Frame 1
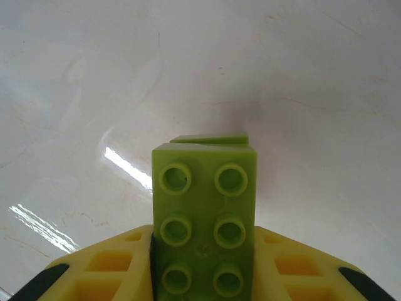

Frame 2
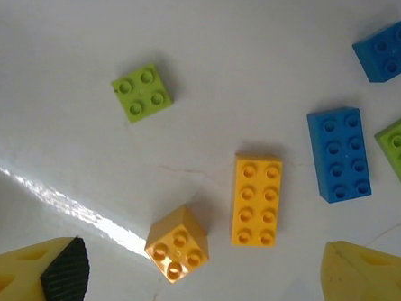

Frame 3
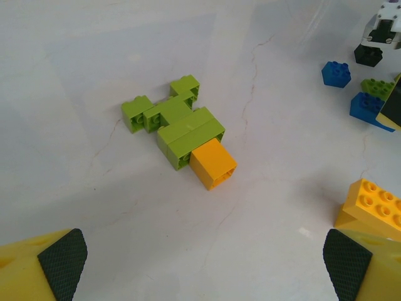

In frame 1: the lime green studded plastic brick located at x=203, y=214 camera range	77 millimeters.
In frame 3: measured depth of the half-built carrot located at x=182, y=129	262 millimeters.
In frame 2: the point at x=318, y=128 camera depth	244 millimeters.
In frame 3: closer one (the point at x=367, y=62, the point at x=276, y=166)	The point at x=276, y=166.
